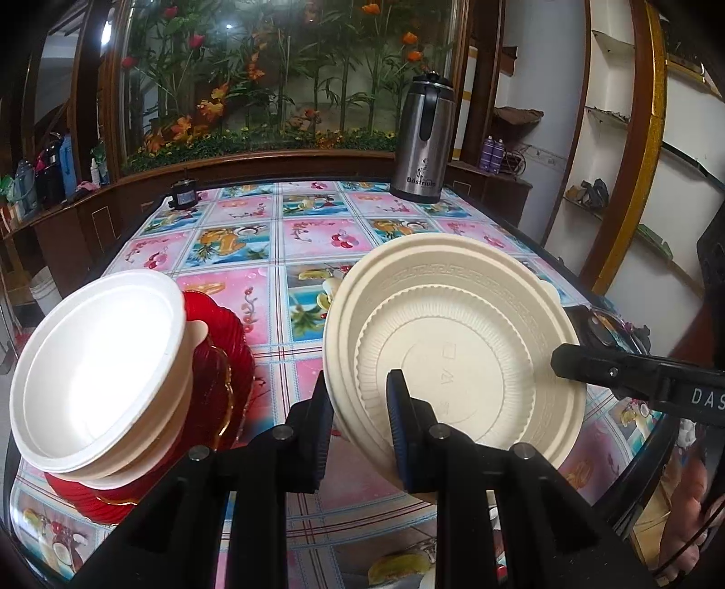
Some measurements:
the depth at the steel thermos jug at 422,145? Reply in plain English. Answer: Looks like 53.3cm.
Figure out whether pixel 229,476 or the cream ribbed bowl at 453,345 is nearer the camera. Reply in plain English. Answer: The nearer one is pixel 229,476.
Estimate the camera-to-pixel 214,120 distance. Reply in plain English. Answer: About 96.7cm.
